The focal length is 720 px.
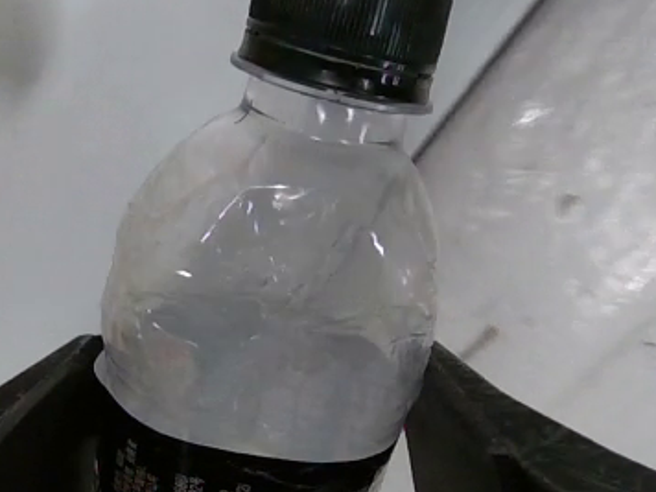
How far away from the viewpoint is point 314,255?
10.8cm

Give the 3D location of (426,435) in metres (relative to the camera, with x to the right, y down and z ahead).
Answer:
(0.017, 0.033, 0.125)

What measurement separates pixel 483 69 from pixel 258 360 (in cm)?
11.1

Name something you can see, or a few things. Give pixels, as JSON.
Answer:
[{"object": "clear bottle", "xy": [264, 282]}]

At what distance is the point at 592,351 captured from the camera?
0.224 m

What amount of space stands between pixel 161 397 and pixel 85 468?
29 millimetres

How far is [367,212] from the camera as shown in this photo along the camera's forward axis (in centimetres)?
11.2

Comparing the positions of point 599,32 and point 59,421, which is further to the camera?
point 599,32

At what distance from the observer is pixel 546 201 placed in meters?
0.202

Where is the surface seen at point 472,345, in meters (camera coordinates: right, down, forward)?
(0.043, 0.030, 0.216)

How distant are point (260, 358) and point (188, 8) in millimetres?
97

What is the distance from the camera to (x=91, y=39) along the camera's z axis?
16.7 centimetres

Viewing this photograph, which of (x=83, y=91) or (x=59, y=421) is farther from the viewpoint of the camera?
(x=83, y=91)

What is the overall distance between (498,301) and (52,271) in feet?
0.410

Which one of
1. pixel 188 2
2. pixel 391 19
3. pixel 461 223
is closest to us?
pixel 391 19

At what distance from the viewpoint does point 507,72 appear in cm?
18.6

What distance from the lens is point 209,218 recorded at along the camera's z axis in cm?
10.8

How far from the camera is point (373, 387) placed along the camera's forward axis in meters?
0.113
